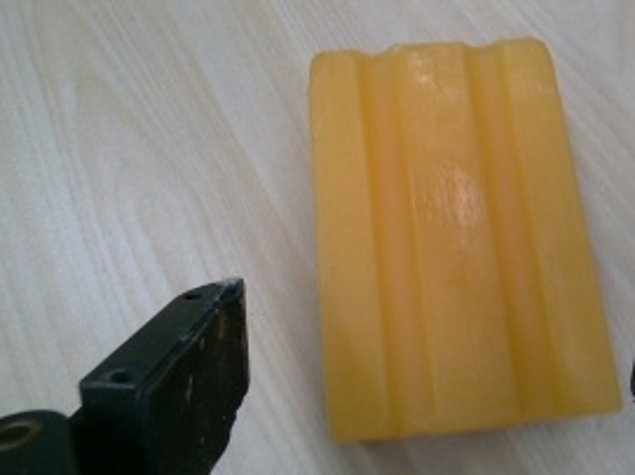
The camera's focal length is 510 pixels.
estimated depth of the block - 13.3 cm
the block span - 10.6 cm
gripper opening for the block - 7.1 cm
